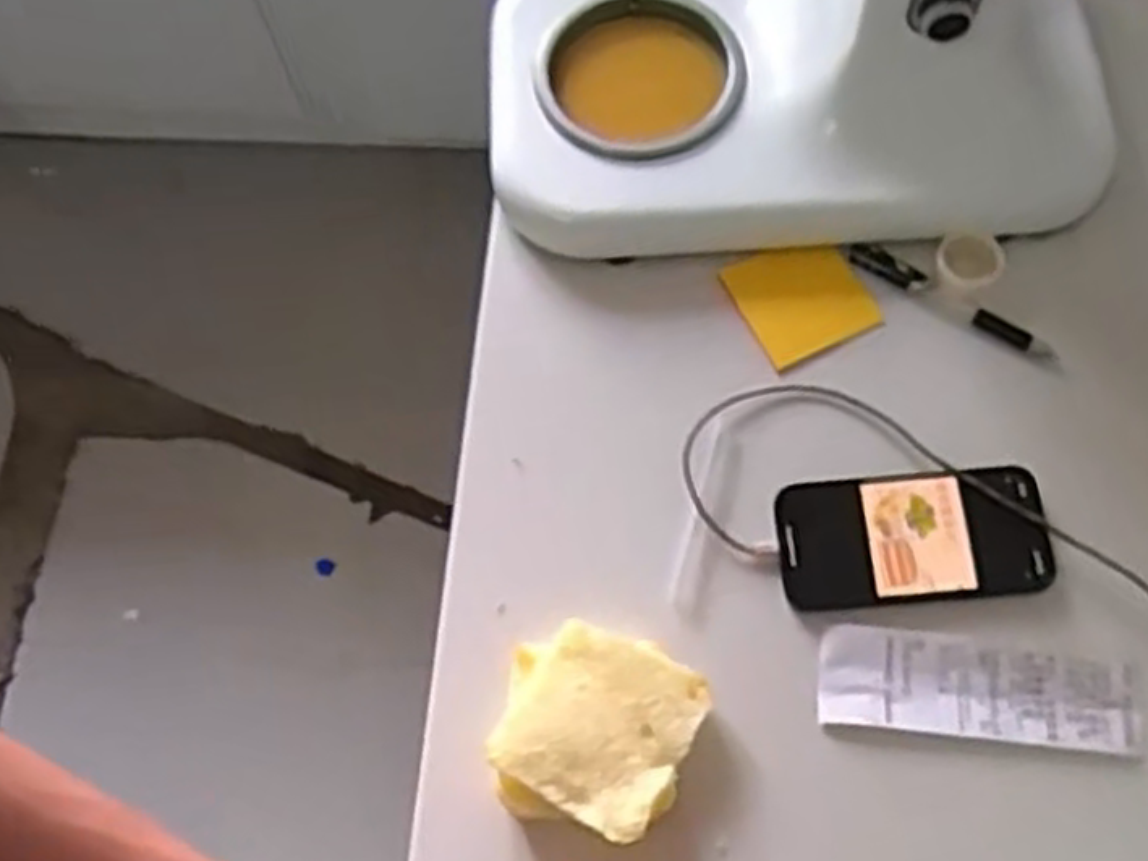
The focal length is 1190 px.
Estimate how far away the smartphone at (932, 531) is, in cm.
66.6
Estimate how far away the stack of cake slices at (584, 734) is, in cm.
62.3
